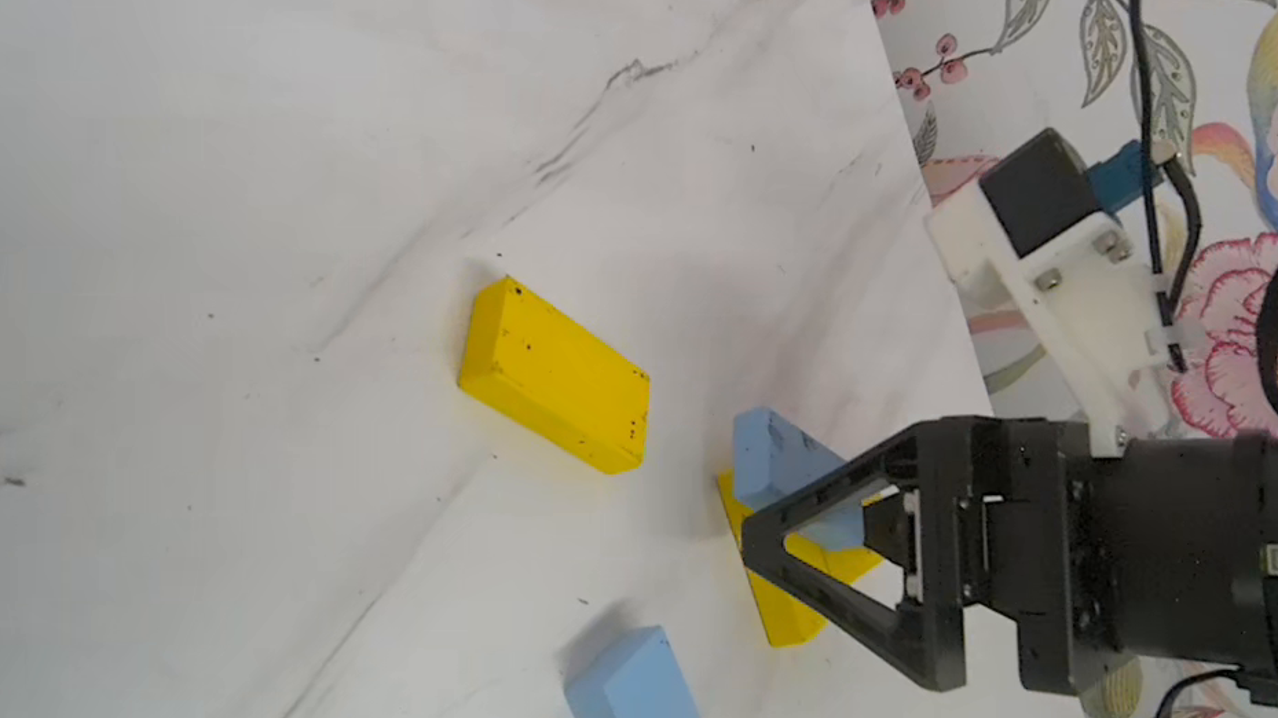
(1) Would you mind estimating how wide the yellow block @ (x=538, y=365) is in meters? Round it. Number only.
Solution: 0.03
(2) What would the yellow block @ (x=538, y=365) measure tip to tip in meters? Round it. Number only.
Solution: 0.06
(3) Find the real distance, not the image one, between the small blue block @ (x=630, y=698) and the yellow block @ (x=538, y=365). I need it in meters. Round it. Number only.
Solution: 0.09
